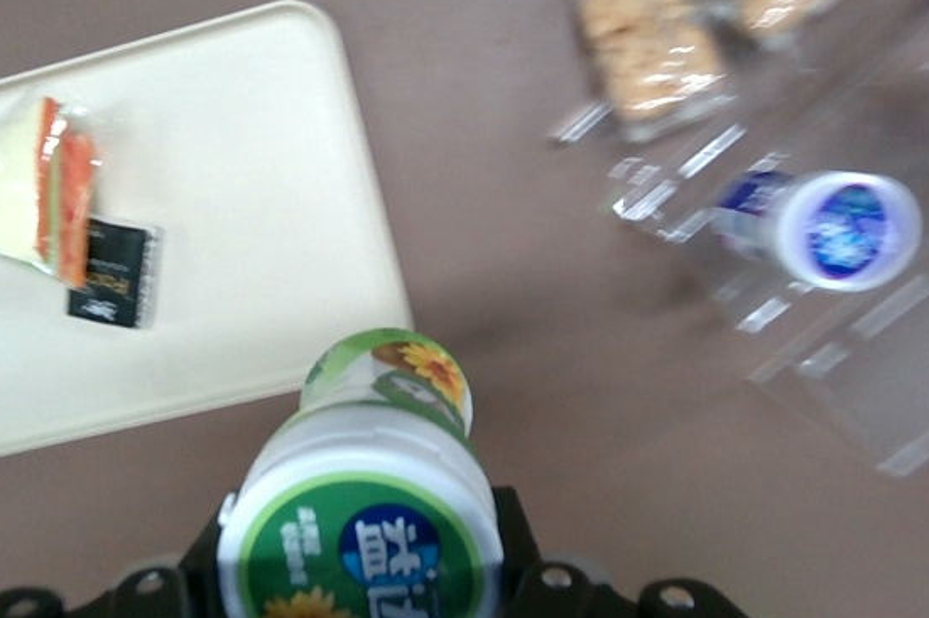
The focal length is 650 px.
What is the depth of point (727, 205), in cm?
37.3
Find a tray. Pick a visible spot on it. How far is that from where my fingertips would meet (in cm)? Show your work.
Where the fingertips would meet: at (377, 511), depth ~ 15.5 cm
Tray: at (235, 151), depth ~ 46.4 cm
Forward = object depth - fingertip depth = 46.4 - 15.5 = 30.9 cm
Right of the fingertips ~ -12.0 cm
Down from the fingertips ~ -15.1 cm
Straight-line distance = sqrt(forward**2 + right**2 + down**2) = sqrt(30.9**2 + (-12.0)**2 + (-15.1)**2) = 36.4 cm
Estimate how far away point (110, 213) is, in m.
0.476
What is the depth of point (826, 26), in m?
0.431
